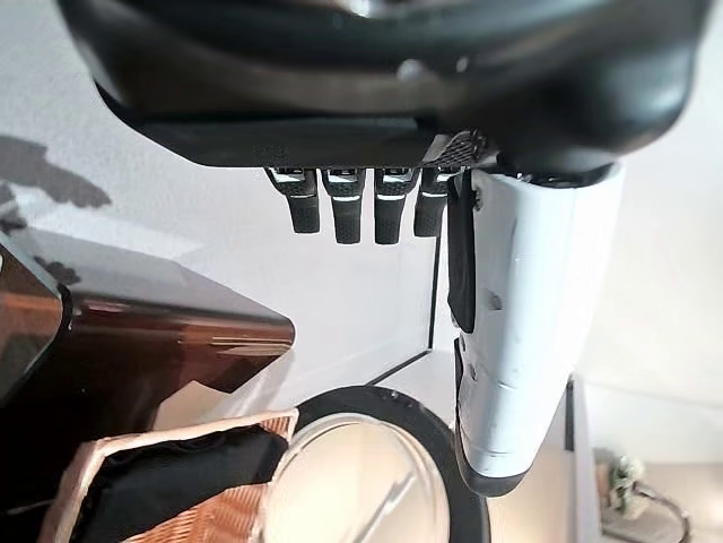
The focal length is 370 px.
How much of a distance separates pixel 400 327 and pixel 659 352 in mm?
917

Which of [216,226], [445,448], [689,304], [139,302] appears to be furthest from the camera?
[689,304]

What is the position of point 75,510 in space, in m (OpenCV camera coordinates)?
(-0.216, 0.177, 0.263)

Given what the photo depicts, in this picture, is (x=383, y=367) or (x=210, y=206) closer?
(x=210, y=206)

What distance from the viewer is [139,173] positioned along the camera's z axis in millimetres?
641

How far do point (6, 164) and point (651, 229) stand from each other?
1.574 meters

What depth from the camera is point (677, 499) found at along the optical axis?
110.0cm

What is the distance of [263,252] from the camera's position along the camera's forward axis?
87.2 centimetres

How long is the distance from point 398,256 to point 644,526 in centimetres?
110.9

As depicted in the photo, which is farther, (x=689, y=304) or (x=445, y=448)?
(x=689, y=304)

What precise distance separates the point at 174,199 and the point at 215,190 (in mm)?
86

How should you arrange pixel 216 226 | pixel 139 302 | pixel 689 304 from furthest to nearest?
pixel 689 304
pixel 216 226
pixel 139 302

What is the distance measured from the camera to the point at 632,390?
1.357m

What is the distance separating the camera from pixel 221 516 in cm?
46.4

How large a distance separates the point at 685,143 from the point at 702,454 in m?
0.992

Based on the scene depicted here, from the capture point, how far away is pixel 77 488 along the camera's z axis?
26.5 cm

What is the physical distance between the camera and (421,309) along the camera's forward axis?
157.5 centimetres

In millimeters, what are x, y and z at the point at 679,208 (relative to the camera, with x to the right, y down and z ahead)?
(966, -184, 1141)

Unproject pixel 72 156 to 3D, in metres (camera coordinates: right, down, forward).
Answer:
(-0.463, -0.171, 0.563)

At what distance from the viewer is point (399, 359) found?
1448 millimetres

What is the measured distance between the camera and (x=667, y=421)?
49.64 inches

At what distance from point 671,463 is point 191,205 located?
1.596 meters

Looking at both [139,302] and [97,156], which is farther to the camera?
[97,156]
